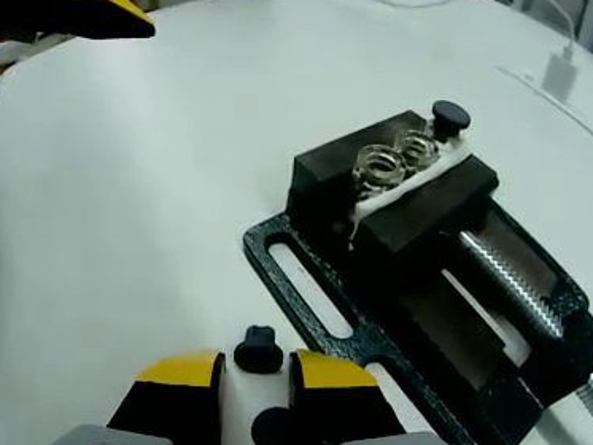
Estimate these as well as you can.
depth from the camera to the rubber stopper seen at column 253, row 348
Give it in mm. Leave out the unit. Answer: 122
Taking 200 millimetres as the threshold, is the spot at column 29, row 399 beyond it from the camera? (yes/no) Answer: no
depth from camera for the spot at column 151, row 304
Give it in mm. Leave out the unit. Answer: 141
